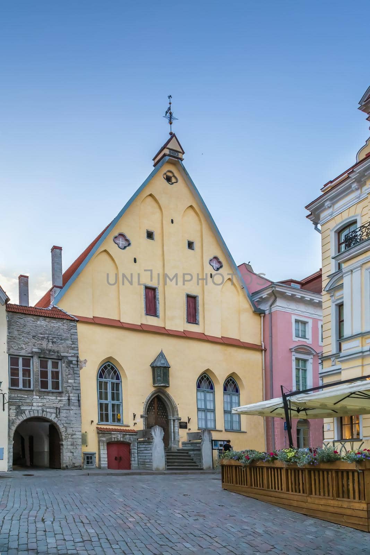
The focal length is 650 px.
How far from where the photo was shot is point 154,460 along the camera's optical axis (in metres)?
24.9

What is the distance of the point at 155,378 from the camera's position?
28234 millimetres

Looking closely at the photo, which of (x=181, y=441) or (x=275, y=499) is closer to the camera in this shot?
(x=275, y=499)

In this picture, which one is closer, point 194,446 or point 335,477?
point 335,477

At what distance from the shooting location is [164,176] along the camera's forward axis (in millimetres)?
31797

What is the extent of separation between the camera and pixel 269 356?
32.4 metres

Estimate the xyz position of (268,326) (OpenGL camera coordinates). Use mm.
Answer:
(4235, -2476, -32844)

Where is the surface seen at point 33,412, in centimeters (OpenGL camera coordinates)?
(-561, -500, -2416)

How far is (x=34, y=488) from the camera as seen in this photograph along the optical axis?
16656 mm

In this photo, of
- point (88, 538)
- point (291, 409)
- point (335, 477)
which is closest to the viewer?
point (88, 538)

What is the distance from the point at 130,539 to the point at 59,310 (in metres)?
16.4

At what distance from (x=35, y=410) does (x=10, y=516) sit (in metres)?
12.6

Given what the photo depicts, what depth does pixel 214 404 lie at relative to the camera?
3034 cm

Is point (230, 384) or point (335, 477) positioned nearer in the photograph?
point (335, 477)

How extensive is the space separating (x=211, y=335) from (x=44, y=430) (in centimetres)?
886

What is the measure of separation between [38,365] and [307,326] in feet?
49.2

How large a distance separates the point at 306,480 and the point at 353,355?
811cm

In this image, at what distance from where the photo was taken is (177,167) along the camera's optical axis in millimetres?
32375

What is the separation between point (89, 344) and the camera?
2678 centimetres

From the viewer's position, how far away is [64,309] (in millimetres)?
26672

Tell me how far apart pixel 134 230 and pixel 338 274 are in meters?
10.3

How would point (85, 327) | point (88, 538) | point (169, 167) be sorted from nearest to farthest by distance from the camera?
point (88, 538), point (85, 327), point (169, 167)

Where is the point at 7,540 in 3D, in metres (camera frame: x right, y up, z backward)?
(-2.75, -4.07, -10.09)
